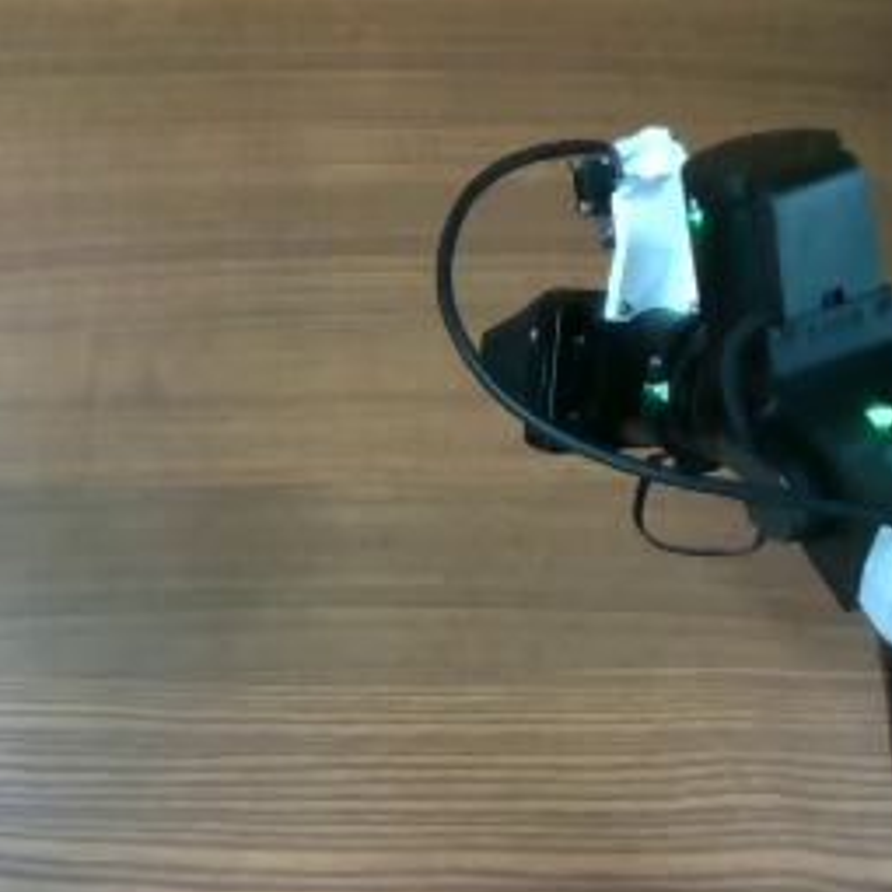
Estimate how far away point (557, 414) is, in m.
0.67
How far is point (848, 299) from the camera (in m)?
0.56
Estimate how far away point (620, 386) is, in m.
0.66
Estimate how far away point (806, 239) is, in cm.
55.2
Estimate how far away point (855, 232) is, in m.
0.56
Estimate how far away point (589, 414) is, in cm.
67.6
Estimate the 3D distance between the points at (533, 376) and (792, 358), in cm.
20.1
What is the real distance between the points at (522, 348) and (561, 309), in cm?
10.7
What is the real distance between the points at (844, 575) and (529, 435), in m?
0.17
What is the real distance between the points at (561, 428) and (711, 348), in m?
0.07
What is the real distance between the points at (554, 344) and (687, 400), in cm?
6.2
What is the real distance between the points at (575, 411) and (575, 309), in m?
0.04
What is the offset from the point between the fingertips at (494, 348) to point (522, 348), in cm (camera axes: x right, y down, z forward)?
1.3, 0.1, -0.6
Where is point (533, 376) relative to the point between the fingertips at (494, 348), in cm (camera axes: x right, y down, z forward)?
1.7, 1.5, -1.0
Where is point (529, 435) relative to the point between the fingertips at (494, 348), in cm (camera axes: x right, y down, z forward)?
0.6, 5.0, -9.0
